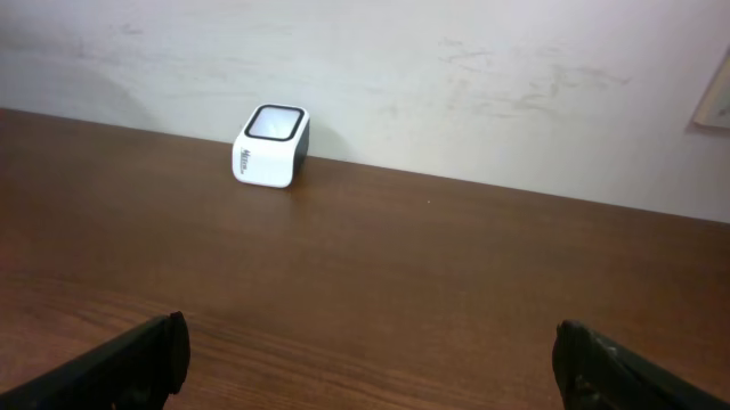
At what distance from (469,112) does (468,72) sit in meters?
0.059

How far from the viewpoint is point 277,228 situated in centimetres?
45.0

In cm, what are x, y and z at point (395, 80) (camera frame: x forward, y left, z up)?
(57.1, -5.2, 19.1)

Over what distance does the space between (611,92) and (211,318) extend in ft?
1.885

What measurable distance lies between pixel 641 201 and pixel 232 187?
626 mm

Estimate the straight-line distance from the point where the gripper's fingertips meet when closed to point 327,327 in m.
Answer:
0.239

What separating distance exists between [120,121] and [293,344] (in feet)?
2.133

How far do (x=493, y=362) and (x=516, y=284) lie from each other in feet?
0.387

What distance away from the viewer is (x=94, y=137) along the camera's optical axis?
65.7cm

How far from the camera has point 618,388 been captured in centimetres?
7.1

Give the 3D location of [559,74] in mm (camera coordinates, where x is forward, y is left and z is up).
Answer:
(514, -277, 181)

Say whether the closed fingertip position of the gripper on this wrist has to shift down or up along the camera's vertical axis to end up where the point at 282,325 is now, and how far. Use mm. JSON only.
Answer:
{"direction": "down", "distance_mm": 70}

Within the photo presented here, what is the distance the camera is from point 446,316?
0.345m

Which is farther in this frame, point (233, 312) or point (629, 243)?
point (629, 243)

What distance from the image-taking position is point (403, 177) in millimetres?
616

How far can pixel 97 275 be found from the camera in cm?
35.2

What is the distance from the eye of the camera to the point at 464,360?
303mm

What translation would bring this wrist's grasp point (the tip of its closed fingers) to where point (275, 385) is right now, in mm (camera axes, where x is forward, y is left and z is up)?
(173, 63, -98)

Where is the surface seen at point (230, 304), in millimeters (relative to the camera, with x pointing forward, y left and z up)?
(334, 118, -91)

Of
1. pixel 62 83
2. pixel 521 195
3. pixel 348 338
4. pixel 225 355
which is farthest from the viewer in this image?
pixel 62 83

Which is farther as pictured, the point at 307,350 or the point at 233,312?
the point at 233,312

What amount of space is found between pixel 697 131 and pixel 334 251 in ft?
1.730

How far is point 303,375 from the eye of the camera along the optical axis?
27.7cm

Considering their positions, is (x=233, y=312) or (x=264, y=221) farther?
(x=264, y=221)

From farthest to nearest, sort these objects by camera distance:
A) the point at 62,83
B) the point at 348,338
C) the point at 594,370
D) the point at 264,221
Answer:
the point at 62,83 → the point at 264,221 → the point at 348,338 → the point at 594,370

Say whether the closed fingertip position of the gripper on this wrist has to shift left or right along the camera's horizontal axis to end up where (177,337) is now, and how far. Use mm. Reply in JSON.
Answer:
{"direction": "left", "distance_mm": 47}

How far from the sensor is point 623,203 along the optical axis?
582 millimetres
